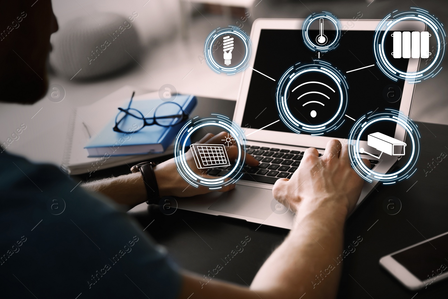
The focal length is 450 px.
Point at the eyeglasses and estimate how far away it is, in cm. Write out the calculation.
Pixel: (140, 121)
Edges: (115, 121), (184, 113)
Span in pixels = sqrt((184 - 115)^2 + (121 - 113)^2) = 69 px
Actual span: about 12.4 cm
Distance from the camera = focal length * actual span / span in pixels = 450 * 12.4 / 69 = 80.9 cm
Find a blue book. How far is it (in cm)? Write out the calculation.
Pixel: (143, 136)
Edges: (88, 154), (196, 102)
Span in pixels = sqrt((196 - 88)^2 + (154 - 102)^2) = 120 px
Actual span: about 20.2 cm
Distance from the camera = focal length * actual span / span in pixels = 450 * 20.2 / 120 = 75.8 cm
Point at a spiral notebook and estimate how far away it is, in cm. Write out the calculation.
Pixel: (92, 126)
Edges: (63, 170), (142, 88)
Span in pixels = sqrt((142 - 63)^2 + (170 - 88)^2) = 114 px
Actual span: about 21.0 cm
Distance from the camera = focal length * actual span / span in pixels = 450 * 21.0 / 114 = 82.9 cm
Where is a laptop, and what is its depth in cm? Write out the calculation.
Pixel: (288, 142)
Edges: (213, 214), (403, 22)
Span in pixels = sqrt((403 - 213)^2 + (214 - 22)^2) = 270 px
Actual span: about 41.1 cm
Distance from the camera = focal length * actual span / span in pixels = 450 * 41.1 / 270 = 68.5 cm
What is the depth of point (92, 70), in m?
1.225
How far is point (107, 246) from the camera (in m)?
0.463
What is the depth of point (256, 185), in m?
0.646
